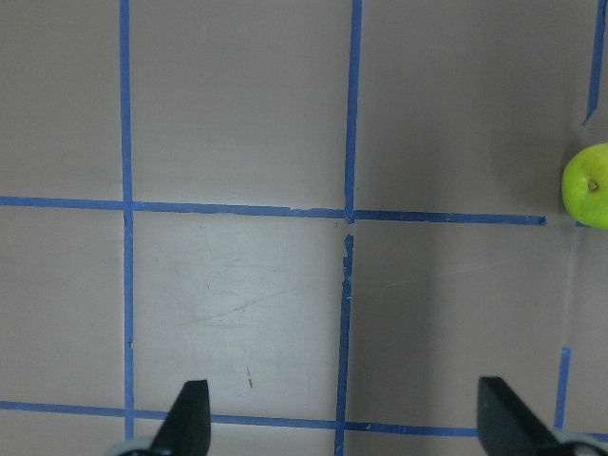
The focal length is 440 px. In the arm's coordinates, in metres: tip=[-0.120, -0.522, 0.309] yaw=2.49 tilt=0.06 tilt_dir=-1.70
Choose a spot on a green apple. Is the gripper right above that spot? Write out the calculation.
Green apple: pixel (585, 173)
Going straight down, the gripper lands at: (328, 264)
Offset right in the picture ≈ 0.242 m
Offset up in the picture ≈ 0.089 m
Picture right, in the arm's axes = (cos(yaw), sin(yaw)) = (cos(2.49), sin(2.49)) = (-0.795, 0.606)
Picture up, in the arm's axes = (-sin(yaw), cos(yaw)) = (-0.606, -0.795)
Move = offset right × picture right + offset up × picture up = 0.242 × (-0.795, 0.606) + 0.089 × (-0.606, -0.795) = (-0.246, 0.076) m
Goal = tip + move = (-0.120, -0.522) + (-0.246, 0.076) = (-0.366, -0.446) m
Distance to move = √((-0.246)² + 0.076²) = 0.257 m
Lined up (within 0.02 m)? 0.257 ≥ 0.02, so no
